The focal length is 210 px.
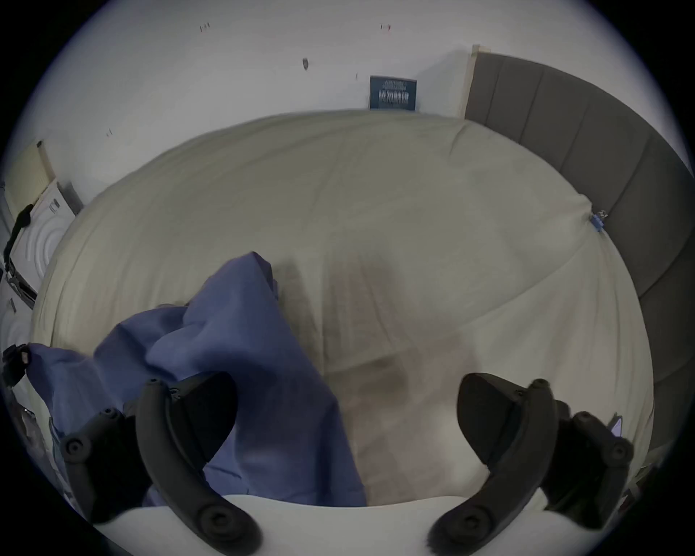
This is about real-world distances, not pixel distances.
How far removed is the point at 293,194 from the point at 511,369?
0.819 ft

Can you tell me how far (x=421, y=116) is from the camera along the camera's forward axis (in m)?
0.436

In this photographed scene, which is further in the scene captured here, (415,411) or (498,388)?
(415,411)

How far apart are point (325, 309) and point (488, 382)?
0.102 metres

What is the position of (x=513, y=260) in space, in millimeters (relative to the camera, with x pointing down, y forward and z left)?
(-16, 148, -152)

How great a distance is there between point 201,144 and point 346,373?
25.61 inches

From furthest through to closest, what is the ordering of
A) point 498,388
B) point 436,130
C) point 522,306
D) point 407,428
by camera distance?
point 436,130 > point 522,306 > point 407,428 > point 498,388

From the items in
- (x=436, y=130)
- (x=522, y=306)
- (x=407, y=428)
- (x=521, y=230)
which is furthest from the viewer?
(x=436, y=130)

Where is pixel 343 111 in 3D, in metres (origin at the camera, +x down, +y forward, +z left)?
(-0.485, 0.469, 0.012)

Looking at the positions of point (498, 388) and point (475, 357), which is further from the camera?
point (475, 357)

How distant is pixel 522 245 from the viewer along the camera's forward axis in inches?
6.16

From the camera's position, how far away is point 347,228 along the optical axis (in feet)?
0.561

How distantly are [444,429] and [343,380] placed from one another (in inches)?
2.68

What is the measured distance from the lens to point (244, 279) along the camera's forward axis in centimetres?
8.5

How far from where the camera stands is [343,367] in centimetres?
11.3

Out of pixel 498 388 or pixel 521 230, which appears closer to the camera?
pixel 498 388

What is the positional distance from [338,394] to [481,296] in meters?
0.121

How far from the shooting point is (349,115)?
0.425 metres

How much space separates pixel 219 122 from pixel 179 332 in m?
0.859

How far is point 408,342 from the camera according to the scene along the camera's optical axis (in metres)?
0.119

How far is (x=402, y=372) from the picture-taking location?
0.110 metres

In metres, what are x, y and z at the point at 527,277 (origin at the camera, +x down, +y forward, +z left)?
(-0.001, 0.138, -0.161)

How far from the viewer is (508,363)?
0.345 ft
